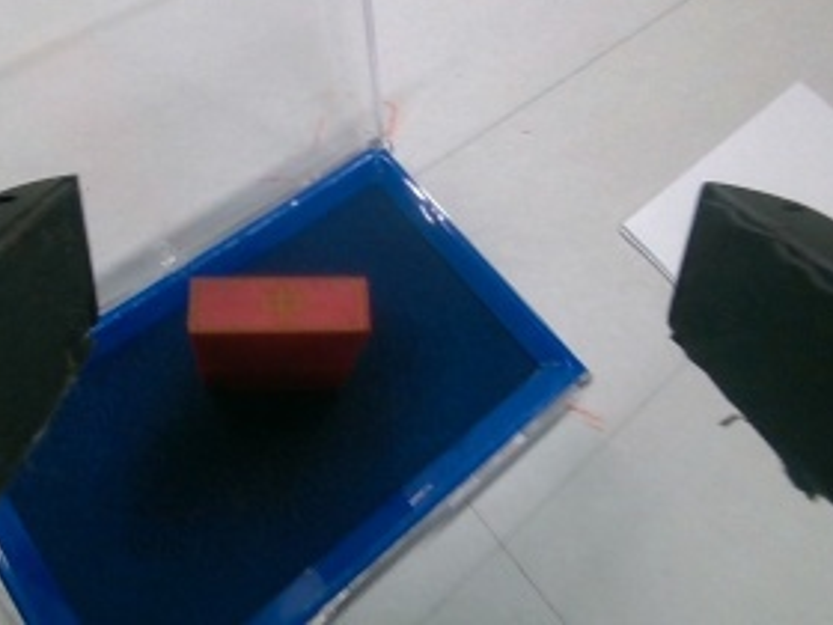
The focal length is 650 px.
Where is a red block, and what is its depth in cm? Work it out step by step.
Location: (281, 328)
Edges: (191, 333), (367, 333)
Apparent size = 367 - 191 = 176 px
Actual size ≈ 3.4 cm
Depth = focal length * actual size / apparent size = 650 * 3.4 / 176 = 12.6 cm
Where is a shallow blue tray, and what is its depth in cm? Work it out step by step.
Location: (197, 507)
Edges: (133, 299), (368, 564)
Apparent size = sqrt((368 - 133)^2 + (564 - 299)^2) = 354 px
Actual size ≈ 8.1 cm
Depth = focal length * actual size / apparent size = 650 * 8.1 / 354 = 14.9 cm
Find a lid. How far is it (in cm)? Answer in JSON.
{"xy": [123, 49], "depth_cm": 20.7}
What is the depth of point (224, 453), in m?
0.145
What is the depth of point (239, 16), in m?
0.218
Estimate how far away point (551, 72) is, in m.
0.223
